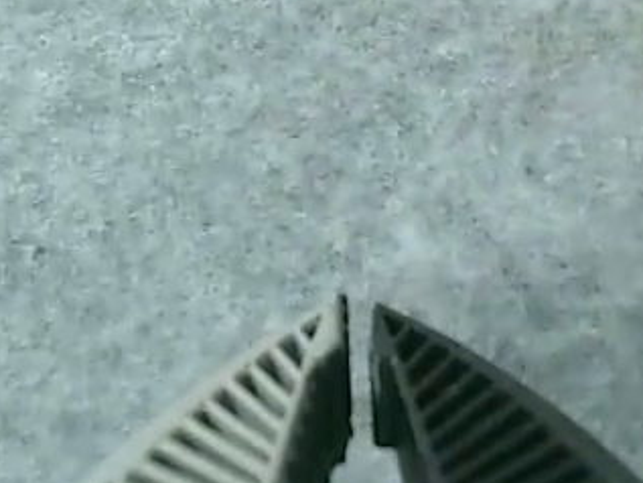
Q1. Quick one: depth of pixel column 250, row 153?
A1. around 0.203 metres

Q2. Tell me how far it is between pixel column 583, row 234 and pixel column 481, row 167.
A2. around 0.026 metres

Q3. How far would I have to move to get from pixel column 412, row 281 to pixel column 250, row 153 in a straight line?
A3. around 0.047 metres

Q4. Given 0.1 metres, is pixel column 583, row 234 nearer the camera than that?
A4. no

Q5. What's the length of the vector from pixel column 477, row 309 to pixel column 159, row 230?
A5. around 0.071 metres

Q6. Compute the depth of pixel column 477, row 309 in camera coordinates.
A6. around 0.181 metres

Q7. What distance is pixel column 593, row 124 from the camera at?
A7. around 0.186 metres

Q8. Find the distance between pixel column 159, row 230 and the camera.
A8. around 0.203 metres

